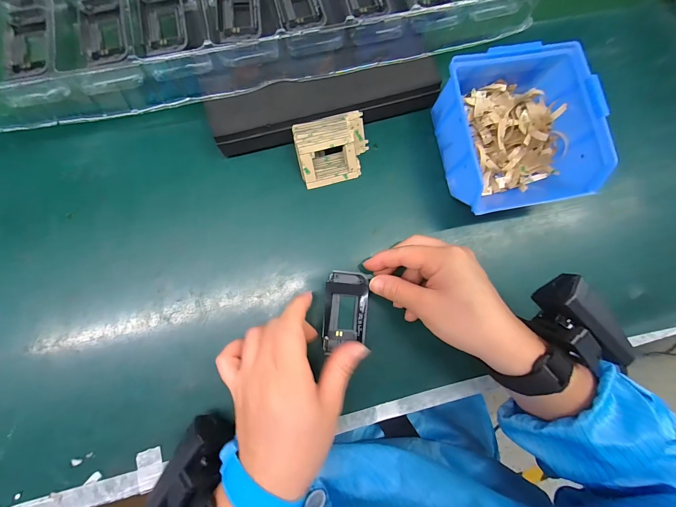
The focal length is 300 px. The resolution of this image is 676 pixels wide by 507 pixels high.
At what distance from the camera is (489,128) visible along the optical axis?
276 millimetres

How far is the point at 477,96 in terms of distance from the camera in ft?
0.906

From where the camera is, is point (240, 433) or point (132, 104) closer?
point (240, 433)

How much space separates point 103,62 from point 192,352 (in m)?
0.259

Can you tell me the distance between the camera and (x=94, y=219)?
279 mm

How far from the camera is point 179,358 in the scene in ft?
0.870

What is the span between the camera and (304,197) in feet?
0.953

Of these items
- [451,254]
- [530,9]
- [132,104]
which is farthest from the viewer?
[530,9]

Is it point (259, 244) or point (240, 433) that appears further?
point (259, 244)

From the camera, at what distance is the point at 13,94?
245mm

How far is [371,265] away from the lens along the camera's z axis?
0.874ft

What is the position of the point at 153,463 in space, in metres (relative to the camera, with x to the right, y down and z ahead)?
(-0.155, 0.177, 0.251)

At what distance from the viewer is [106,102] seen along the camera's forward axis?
0.248 m

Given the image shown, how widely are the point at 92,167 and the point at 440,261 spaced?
326 mm

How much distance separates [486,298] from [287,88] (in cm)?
24.7

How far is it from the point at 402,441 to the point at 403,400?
0.075 metres

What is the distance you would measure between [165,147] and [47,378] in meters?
0.227

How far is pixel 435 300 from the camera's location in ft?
0.740

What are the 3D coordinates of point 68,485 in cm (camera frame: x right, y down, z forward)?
(-21.9, 18.9, 24.2)

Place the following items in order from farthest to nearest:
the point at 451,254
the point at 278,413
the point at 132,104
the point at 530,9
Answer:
the point at 530,9, the point at 132,104, the point at 451,254, the point at 278,413

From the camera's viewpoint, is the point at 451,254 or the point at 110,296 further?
the point at 110,296

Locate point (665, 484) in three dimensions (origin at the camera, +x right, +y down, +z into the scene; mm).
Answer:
(216, 153, 197)

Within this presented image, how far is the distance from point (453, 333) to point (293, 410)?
5.01 inches
